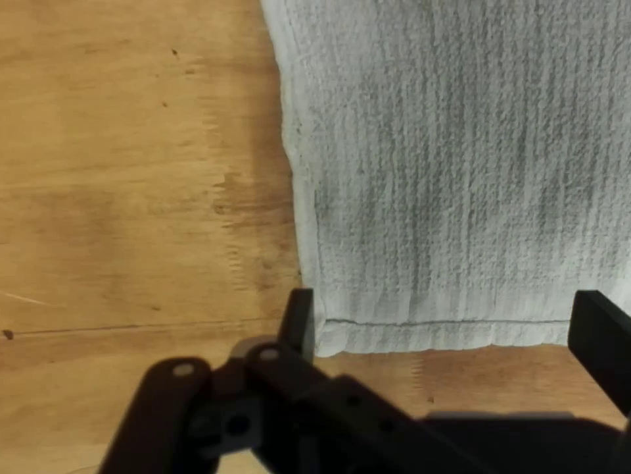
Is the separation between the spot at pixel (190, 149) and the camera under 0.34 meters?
yes

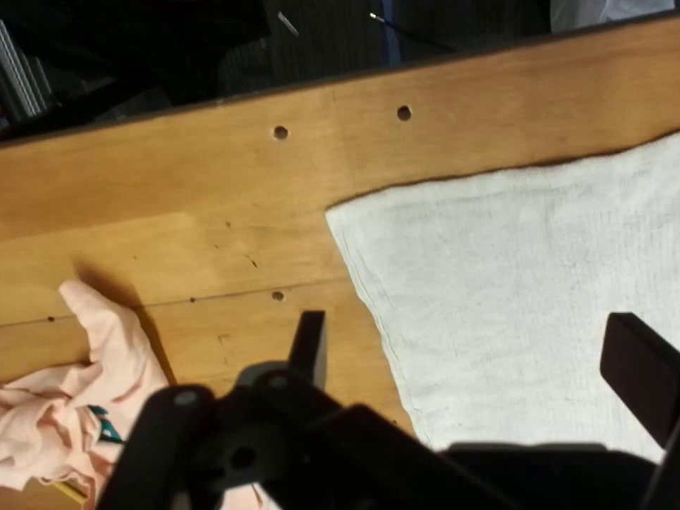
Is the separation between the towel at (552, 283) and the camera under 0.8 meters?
yes

